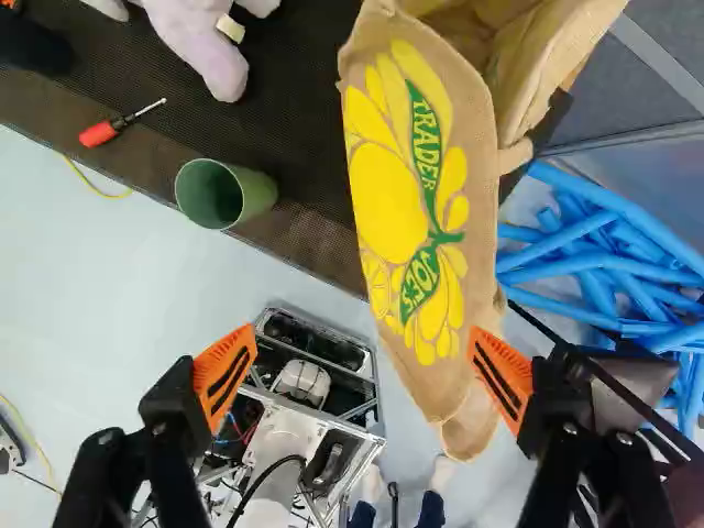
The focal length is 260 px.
(1) checking depth order, the spot at pixel 634,188 or the red screwdriver at pixel 116,123 nearer the camera?
[A] the spot at pixel 634,188
[B] the red screwdriver at pixel 116,123
Solution: B
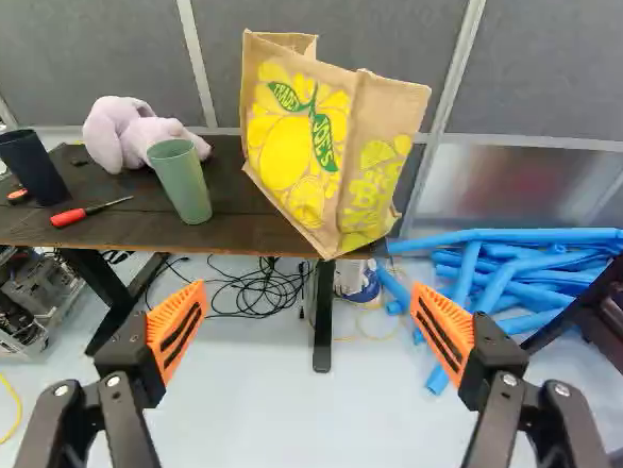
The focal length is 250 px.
(2) checking depth order, the table at pixel 118,227 or the spot at pixel 590,233 nearer the camera?
[A] the table at pixel 118,227
[B] the spot at pixel 590,233
Solution: A
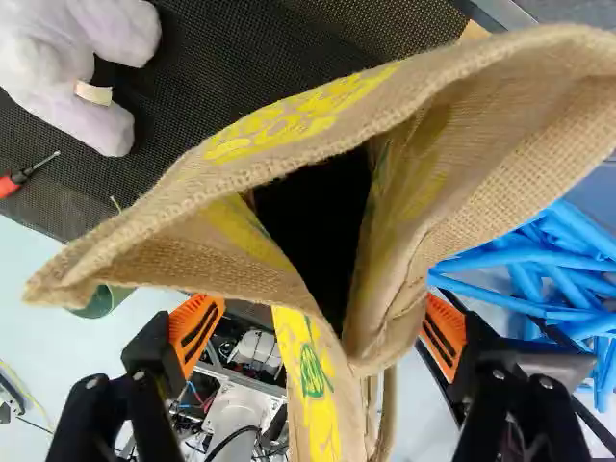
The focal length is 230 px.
(3) checking depth order, the spot at pixel 110,339 or the spot at pixel 84,37 nearer the camera?
[A] the spot at pixel 110,339
[B] the spot at pixel 84,37
Solution: B
